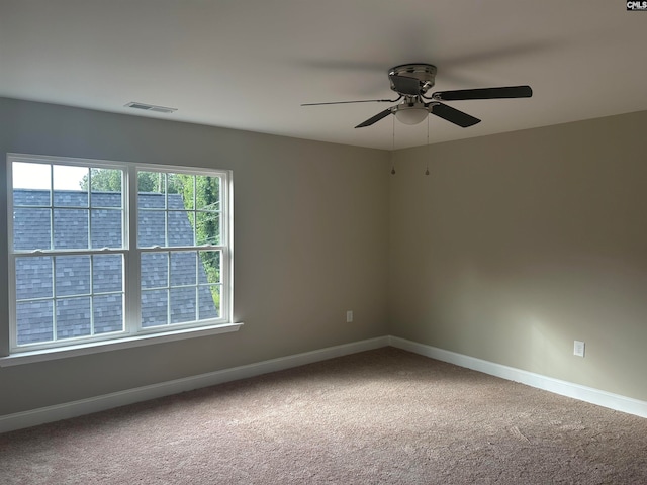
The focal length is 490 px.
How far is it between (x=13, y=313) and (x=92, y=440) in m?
1.04

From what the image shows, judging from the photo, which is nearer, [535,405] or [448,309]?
[535,405]

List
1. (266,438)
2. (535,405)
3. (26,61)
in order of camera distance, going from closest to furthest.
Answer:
(26,61)
(266,438)
(535,405)

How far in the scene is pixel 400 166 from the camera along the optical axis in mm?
5496

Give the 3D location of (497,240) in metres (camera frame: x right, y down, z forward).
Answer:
(1.64, -0.01, 4.59)

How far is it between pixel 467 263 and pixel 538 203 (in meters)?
0.92

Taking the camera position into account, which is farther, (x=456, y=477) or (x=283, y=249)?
(x=283, y=249)

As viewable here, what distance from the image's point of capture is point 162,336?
400 centimetres

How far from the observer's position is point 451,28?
212cm

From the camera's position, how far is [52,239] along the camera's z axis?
3.57 m

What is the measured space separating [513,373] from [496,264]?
1.01 metres

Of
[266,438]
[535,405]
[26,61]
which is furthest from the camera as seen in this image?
[535,405]

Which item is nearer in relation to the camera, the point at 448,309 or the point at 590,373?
the point at 590,373

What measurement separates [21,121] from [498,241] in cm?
401

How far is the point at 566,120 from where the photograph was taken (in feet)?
13.1

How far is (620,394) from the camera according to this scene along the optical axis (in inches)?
150

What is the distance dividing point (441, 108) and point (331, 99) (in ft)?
3.03

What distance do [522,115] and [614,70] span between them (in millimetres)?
1105

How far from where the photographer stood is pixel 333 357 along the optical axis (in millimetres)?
5188

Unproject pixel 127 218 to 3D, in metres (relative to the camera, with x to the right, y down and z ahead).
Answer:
(-1.56, -0.19, 3.89)

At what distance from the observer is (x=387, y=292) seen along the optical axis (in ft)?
18.7

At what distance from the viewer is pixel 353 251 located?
5.35 meters

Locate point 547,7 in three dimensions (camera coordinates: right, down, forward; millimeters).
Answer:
(871, -914, 1899)
